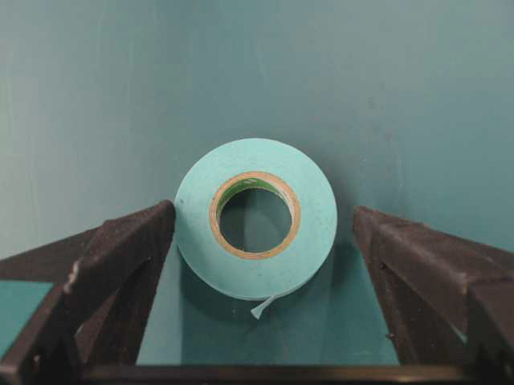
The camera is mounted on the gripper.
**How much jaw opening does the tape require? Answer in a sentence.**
I'd estimate 5.3 cm.

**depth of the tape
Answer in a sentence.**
The camera is 17.5 cm from the tape.

